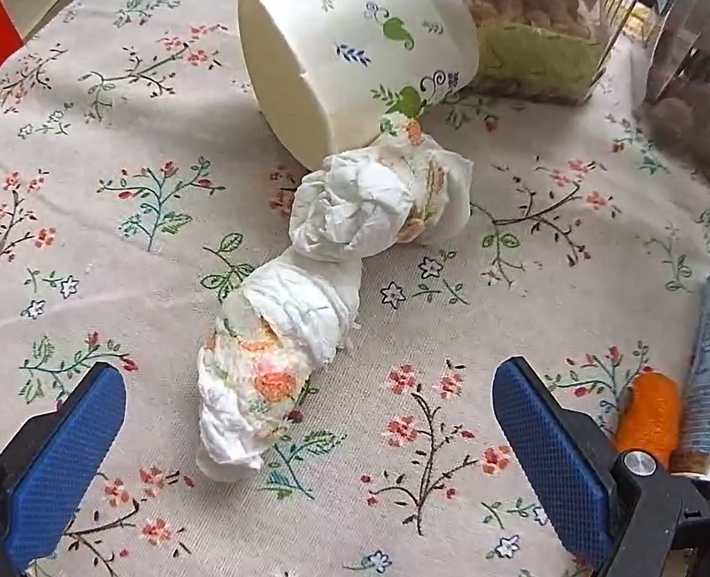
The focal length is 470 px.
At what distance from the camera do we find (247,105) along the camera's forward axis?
0.20 meters

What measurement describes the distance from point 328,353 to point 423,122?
0.383 feet

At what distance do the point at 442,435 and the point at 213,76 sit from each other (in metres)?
0.19

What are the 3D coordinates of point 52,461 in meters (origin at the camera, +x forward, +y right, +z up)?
(0.072, -0.057, -0.035)

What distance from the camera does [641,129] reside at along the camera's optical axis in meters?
0.20

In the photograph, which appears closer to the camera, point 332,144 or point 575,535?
point 575,535

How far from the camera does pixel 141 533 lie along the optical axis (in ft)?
0.45

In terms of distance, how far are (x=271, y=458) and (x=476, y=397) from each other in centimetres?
7.3

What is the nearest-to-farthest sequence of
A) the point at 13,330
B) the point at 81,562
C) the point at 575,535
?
the point at 575,535 < the point at 81,562 < the point at 13,330

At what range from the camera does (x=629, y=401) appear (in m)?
0.16

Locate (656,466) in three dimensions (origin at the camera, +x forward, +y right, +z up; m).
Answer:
(0.071, 0.057, -0.035)

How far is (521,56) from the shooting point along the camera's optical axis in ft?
0.60

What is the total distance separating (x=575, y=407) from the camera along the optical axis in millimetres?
160

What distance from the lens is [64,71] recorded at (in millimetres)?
203

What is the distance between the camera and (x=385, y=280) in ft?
0.57

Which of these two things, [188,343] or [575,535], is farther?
[188,343]

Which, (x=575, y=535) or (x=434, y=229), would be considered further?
(x=434, y=229)

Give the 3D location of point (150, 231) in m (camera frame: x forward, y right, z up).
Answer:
(0.174, -0.081, 0.022)

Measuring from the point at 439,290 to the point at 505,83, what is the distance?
107mm

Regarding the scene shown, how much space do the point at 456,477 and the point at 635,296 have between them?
10.7cm

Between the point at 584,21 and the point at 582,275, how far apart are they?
4.29 inches

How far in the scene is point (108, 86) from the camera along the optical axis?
197 millimetres

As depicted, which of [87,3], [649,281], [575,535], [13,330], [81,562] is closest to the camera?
[575,535]
